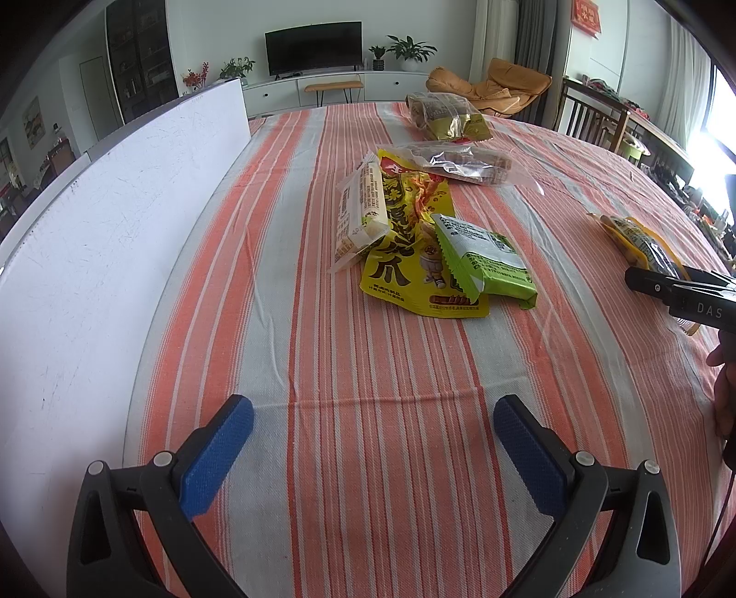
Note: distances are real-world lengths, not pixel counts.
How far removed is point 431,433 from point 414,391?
20 millimetres

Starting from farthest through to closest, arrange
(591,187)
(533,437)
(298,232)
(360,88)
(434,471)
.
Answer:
(360,88) > (591,187) > (298,232) > (434,471) > (533,437)

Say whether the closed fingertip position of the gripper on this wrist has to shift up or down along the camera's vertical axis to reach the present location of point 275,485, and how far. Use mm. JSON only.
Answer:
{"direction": "down", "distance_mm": 34}

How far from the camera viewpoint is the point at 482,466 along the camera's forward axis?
0.308ft

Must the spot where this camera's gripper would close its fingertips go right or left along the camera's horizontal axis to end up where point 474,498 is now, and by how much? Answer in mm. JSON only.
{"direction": "right", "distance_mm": 40}

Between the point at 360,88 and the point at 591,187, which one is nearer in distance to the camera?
the point at 591,187

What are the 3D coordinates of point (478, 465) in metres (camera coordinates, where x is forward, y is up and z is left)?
(0.094, -0.061, -0.042)

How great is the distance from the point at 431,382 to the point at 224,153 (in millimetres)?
305

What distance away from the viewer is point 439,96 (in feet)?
0.889

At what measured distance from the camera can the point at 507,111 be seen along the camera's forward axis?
4.032ft

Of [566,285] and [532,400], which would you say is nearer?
[532,400]

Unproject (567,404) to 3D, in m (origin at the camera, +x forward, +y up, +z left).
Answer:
(0.104, -0.043, -0.092)

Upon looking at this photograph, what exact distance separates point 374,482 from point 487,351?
0.077 metres

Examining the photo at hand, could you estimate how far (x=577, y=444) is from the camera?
0.301 ft

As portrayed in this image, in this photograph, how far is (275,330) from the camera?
0.443 feet

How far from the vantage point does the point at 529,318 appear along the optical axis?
0.437 feet

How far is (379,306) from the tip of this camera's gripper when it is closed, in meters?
0.040

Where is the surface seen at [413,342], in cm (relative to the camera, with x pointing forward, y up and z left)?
(12.9, -1.4, -1.9)

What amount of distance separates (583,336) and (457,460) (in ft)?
0.327

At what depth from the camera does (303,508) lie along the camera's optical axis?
0.086m

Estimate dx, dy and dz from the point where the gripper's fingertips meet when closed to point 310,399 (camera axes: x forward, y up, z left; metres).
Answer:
(-0.016, -0.003, 0.026)

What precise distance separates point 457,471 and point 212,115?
340 millimetres

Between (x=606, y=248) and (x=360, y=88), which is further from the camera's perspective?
(x=360, y=88)

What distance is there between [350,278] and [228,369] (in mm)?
80

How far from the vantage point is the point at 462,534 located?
0.078 metres

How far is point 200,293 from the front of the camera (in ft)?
0.496

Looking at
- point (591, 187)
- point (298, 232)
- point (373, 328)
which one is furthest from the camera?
point (591, 187)
